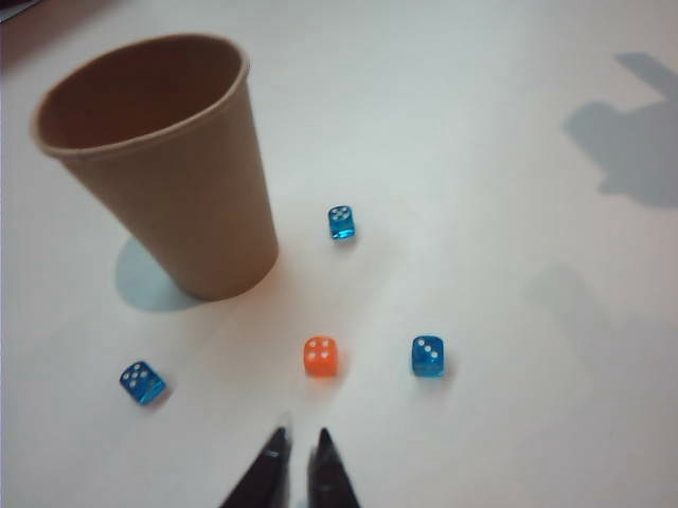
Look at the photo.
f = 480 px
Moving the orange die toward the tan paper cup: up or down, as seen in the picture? up
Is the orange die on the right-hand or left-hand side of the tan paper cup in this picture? right
